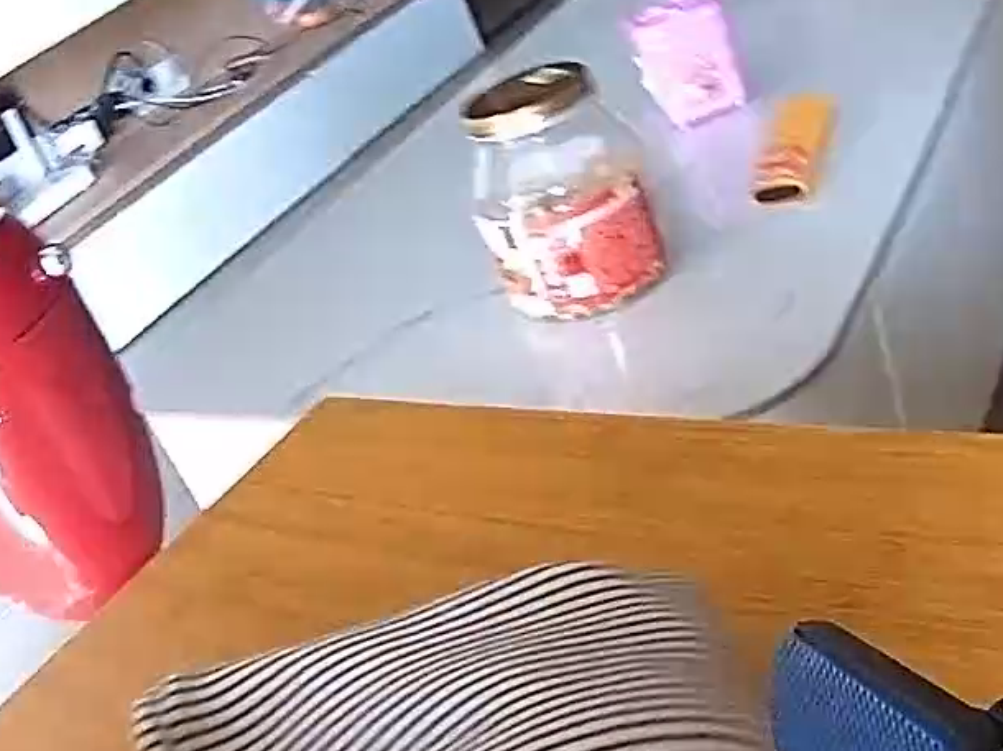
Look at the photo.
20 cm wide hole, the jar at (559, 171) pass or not yes
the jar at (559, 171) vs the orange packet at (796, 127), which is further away the orange packet
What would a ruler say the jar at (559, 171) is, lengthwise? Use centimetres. 16.1 cm
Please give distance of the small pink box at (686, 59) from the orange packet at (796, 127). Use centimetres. 11.5 cm
